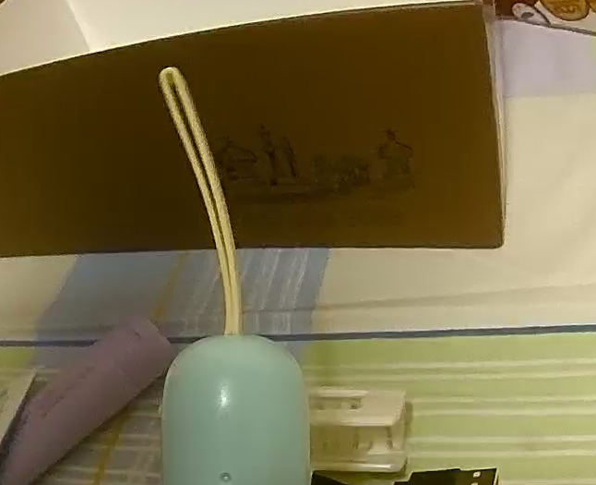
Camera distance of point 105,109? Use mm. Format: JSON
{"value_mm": 296}
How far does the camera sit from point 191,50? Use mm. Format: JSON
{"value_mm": 266}
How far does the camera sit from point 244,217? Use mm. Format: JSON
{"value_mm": 328}
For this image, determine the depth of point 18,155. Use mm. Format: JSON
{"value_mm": 330}
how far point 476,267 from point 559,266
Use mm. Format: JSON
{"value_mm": 38}
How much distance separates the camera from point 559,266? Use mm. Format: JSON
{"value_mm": 289}
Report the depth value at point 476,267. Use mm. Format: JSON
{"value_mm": 301}
